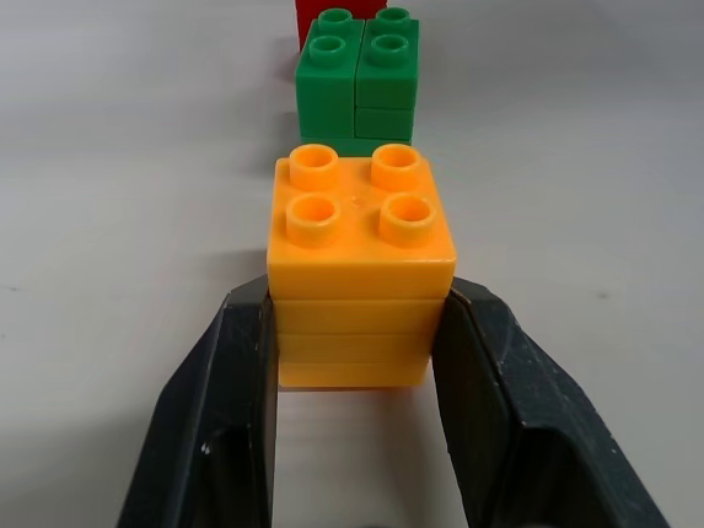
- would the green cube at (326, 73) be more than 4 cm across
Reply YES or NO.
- NO.
